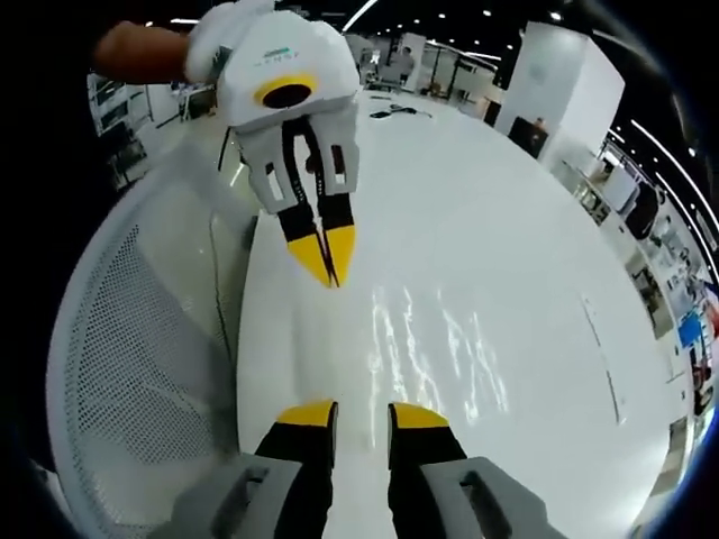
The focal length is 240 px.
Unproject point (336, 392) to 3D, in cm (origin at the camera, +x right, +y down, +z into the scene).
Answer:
(-2.2, 9.9, 20.9)

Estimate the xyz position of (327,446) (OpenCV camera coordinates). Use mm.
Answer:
(-11, 55, 69)

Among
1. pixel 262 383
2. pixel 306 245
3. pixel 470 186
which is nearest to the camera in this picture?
pixel 306 245

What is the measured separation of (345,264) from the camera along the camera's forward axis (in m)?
0.177

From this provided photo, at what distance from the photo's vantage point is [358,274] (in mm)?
289

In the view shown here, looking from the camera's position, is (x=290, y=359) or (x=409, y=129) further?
(x=409, y=129)

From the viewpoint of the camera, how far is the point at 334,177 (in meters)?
0.146

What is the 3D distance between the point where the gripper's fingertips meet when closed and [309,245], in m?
0.106

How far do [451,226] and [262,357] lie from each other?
34.2 cm

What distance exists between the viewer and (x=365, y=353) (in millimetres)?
235

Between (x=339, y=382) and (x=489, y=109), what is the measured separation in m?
3.523

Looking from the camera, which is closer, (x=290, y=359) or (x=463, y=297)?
(x=290, y=359)

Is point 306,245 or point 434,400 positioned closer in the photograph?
point 306,245

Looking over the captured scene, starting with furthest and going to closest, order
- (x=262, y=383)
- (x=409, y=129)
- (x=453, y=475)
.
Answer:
(x=409, y=129)
(x=262, y=383)
(x=453, y=475)

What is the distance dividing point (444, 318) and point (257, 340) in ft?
0.692

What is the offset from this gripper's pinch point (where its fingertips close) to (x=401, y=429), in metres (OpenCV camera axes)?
(0.005, 0.000, -0.048)

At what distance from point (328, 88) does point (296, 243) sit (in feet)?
0.353

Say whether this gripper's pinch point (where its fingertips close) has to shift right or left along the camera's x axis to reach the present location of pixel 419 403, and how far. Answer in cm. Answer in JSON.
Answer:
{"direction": "right", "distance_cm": 4.8}

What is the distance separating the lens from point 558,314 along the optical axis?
0.297 meters

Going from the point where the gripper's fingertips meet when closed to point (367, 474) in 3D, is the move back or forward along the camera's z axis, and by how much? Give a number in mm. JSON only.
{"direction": "forward", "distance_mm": 39}

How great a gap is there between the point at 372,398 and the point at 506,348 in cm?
18.1

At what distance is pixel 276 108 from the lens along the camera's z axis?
3.57 inches

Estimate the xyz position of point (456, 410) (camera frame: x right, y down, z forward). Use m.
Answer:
(0.100, 0.128, 0.208)

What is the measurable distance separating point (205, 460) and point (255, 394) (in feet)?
0.296

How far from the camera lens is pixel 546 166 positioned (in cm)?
161.7

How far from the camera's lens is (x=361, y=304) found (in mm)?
266

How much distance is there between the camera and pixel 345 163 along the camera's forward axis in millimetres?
141
